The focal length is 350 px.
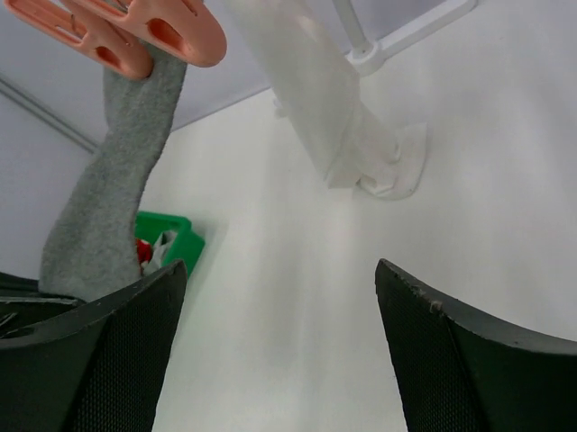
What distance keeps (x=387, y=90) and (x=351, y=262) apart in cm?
29.3

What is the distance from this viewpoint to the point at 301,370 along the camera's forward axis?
0.41m

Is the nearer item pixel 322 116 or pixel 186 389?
pixel 322 116

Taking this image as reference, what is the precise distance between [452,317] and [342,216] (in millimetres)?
398

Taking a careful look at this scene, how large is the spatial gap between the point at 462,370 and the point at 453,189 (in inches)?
14.96

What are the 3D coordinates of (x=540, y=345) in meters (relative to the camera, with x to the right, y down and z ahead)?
(0.049, 0.024, 0.068)

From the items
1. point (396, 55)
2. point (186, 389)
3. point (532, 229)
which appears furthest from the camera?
point (396, 55)

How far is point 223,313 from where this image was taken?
51.0 centimetres

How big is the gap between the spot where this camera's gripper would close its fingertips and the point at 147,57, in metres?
0.11

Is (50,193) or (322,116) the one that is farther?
(50,193)

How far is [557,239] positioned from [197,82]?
2.359 ft

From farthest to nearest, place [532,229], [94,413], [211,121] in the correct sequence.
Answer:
[211,121], [532,229], [94,413]

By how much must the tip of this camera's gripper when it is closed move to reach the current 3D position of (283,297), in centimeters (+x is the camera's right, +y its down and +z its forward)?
(-0.3, 8.4, 32.0)

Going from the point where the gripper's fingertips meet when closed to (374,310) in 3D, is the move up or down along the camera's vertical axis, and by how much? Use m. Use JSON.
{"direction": "down", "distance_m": 0.083}

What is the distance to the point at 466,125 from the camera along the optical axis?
1.479 feet

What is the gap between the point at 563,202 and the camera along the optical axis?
350mm

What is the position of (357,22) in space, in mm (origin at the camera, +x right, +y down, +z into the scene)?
(108, -310, 550)

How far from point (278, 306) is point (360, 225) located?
15.2 centimetres

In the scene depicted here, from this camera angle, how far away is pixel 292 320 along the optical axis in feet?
1.46

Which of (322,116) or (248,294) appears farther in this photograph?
(248,294)

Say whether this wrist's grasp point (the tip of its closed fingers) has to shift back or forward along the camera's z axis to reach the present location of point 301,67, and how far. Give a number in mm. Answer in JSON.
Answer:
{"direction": "forward", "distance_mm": 176}

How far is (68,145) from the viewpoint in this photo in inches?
37.10

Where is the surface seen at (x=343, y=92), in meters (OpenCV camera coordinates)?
(0.056, -0.129, 0.358)

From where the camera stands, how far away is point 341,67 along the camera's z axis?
0.34 m

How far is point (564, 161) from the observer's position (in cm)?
36.8

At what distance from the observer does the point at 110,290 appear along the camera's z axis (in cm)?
16.8

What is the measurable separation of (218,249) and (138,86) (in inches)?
17.20
